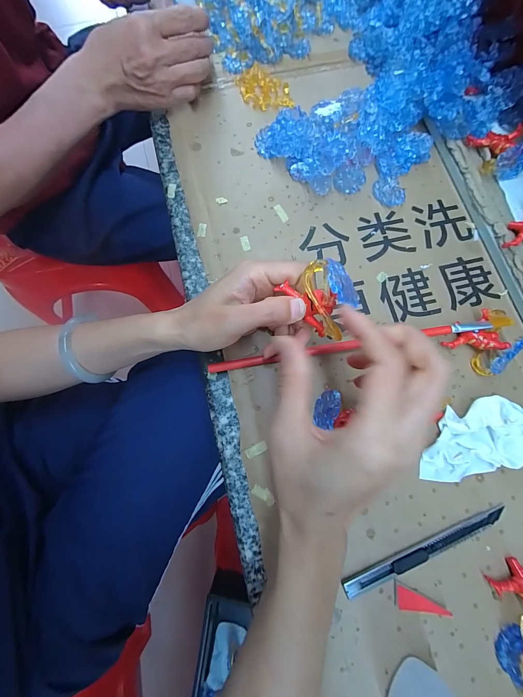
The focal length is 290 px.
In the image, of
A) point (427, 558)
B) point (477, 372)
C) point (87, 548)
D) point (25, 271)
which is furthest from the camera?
point (25, 271)

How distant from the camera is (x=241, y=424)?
0.825 feet

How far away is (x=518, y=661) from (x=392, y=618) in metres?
0.090

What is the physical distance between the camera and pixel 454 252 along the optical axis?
0.289 meters

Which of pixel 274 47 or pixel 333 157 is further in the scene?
pixel 274 47

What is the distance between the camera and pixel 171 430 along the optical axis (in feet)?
0.978

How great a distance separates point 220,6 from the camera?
35.2 centimetres

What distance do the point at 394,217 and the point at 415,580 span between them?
1.042 ft

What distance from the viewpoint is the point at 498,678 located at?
8.23 inches

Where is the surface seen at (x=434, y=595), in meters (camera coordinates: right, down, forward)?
(0.128, 0.182, 0.216)

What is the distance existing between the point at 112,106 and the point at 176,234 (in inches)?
6.16

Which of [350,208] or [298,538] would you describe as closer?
[298,538]

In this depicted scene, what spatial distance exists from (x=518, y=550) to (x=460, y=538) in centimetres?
4.8

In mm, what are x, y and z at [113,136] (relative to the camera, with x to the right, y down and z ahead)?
(-269, -385, 533)

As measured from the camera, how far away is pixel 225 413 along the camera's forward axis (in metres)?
0.257

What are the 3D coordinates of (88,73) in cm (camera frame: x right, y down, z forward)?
(-16.8, -26.8, 28.6)

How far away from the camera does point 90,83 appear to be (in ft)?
0.953

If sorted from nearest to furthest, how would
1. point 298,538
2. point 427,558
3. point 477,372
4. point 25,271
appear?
point 298,538, point 427,558, point 477,372, point 25,271

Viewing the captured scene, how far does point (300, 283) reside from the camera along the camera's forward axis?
209mm

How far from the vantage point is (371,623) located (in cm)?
21.3

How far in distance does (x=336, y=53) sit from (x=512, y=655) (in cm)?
60.0

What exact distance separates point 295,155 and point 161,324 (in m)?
0.221

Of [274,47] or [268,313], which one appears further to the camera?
[274,47]
